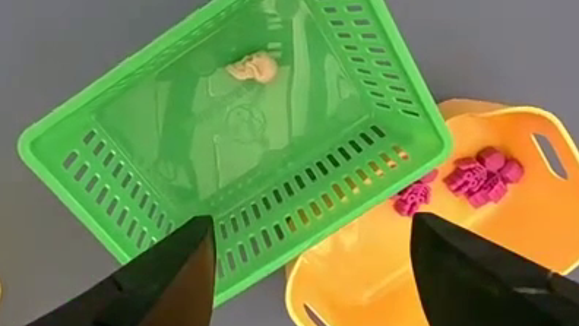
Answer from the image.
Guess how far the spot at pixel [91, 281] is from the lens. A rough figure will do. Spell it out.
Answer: twenty-seven centimetres
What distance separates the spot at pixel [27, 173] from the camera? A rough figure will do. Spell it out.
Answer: twenty-four centimetres
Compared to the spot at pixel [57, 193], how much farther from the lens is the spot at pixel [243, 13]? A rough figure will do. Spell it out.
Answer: four centimetres
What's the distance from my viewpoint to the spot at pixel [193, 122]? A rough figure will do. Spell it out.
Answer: twenty-four centimetres
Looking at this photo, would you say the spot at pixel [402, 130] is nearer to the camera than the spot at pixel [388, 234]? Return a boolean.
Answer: true
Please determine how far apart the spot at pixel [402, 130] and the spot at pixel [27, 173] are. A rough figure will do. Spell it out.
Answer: nineteen centimetres
